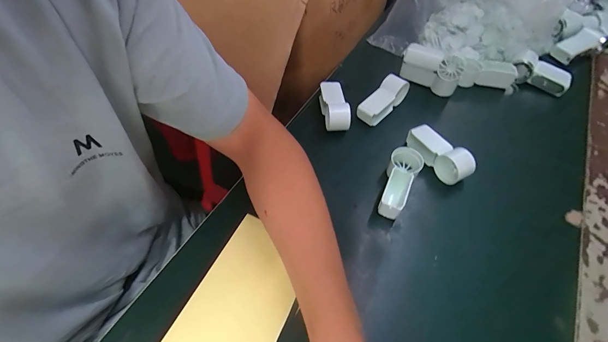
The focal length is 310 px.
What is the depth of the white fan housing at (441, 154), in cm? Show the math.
Edge pixels: (416, 126), (465, 178)
Physical span: about 9.7 cm
Span in the image = sqrt((465 - 416)^2 + (178 - 126)^2) = 71 px
Distance from the camera = focal length * physical span / span in the image = 310 * 9.7 / 71 = 42.4 cm
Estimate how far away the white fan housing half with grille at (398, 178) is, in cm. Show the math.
Edge pixels: (412, 148), (380, 215)
Physical span: about 9.5 cm
Span in the image = sqrt((412 - 380)^2 + (215 - 148)^2) = 74 px
Distance from the camera = focal length * physical span / span in the image = 310 * 9.5 / 74 = 39.8 cm
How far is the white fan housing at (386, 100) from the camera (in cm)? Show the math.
Edge pixels: (403, 79), (363, 121)
Physical span: about 9.1 cm
Span in the image = sqrt((403 - 363)^2 + (121 - 79)^2) = 58 px
Distance from the camera = focal length * physical span / span in the image = 310 * 9.1 / 58 = 48.6 cm
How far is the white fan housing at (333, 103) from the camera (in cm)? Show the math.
Edge pixels: (330, 81), (339, 131)
Physical span: about 7.7 cm
Span in the image = sqrt((339 - 330)^2 + (131 - 81)^2) = 51 px
Distance from the camera = focal length * physical span / span in the image = 310 * 7.7 / 51 = 46.8 cm
